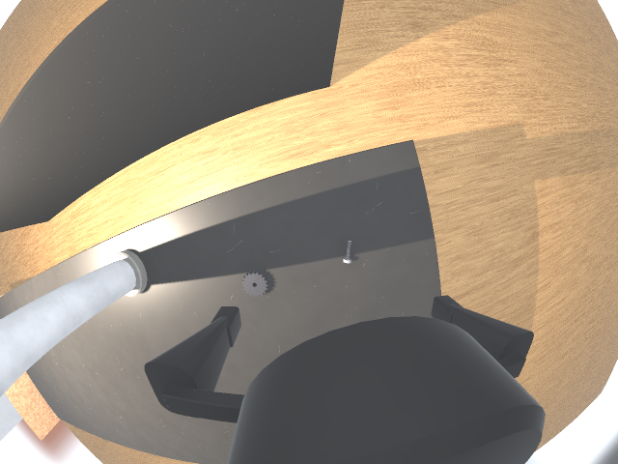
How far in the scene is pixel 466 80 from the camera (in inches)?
34.10

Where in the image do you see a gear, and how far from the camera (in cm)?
[256,279], 38.0 cm

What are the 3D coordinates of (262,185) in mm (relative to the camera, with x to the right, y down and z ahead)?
(-70, -70, 364)

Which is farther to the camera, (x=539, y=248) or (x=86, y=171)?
(x=539, y=248)

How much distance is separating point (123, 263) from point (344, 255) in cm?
39.3

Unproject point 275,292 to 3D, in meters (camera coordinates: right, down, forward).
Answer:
(-0.054, 0.098, 0.394)

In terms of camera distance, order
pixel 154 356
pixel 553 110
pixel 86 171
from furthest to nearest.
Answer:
pixel 553 110
pixel 86 171
pixel 154 356

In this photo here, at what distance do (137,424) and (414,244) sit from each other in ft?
3.168

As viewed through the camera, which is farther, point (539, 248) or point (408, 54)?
point (539, 248)

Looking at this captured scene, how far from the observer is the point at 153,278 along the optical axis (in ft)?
1.301

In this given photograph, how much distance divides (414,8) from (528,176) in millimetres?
1050

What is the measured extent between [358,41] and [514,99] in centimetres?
88.1

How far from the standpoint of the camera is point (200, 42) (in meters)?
0.394

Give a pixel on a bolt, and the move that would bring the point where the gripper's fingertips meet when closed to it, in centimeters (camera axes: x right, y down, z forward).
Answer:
[348,253], offset (4.3, -0.9, 25.3)

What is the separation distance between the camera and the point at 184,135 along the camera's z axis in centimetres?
93.8

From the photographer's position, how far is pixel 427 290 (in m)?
0.390

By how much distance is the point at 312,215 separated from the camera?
371 mm

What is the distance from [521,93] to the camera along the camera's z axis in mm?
852

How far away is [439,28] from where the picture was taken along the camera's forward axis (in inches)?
32.15
